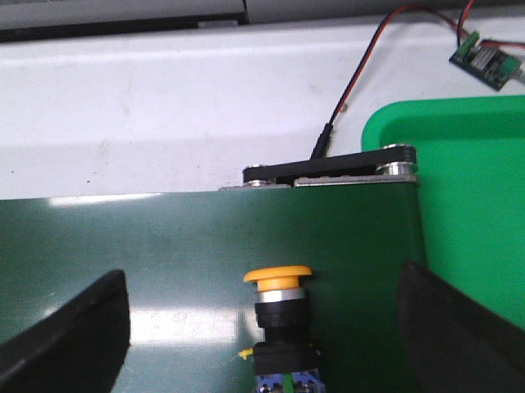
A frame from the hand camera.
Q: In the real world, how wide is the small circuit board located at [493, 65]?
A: 3.1 centimeters
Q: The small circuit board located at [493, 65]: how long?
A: 4.8 centimeters
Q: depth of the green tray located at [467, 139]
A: 32.7 centimeters
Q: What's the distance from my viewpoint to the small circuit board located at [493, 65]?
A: 34.1 centimeters
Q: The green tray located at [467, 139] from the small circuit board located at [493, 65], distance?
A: 7.1 centimeters
